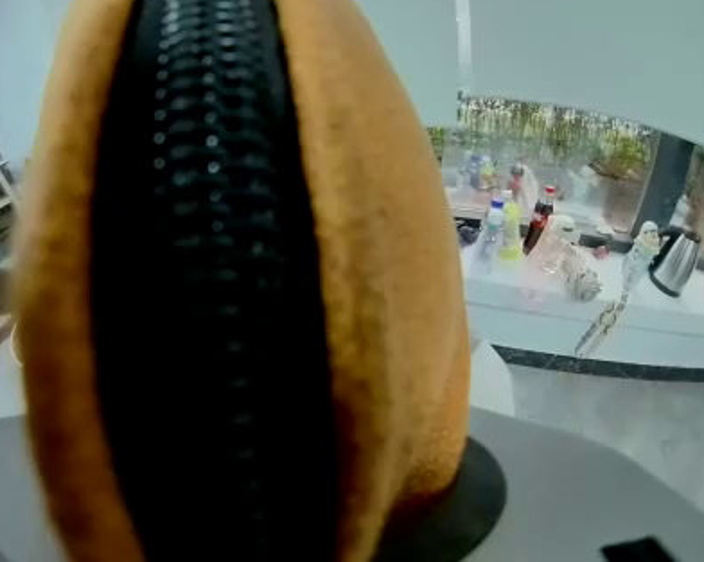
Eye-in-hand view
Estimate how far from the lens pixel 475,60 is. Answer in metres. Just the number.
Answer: 0.624
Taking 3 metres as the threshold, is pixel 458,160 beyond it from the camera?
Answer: no
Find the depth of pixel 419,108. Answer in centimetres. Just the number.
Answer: 74.2
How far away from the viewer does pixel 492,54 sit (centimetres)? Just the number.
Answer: 60.3
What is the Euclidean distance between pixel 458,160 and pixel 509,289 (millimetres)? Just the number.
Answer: 674
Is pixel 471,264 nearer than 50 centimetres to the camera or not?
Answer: no
